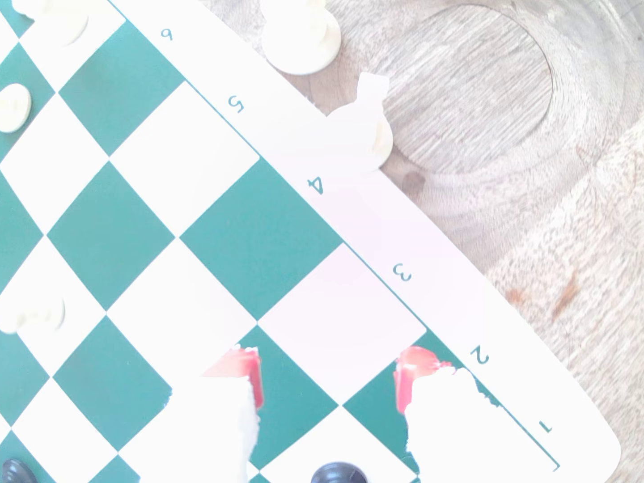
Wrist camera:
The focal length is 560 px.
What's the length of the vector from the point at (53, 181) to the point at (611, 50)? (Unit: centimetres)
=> 20.4
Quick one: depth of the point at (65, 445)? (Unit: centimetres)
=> 17.2
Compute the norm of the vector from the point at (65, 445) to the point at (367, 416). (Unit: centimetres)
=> 11.4
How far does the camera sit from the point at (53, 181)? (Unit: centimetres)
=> 17.1
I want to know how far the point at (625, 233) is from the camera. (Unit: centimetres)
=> 16.3
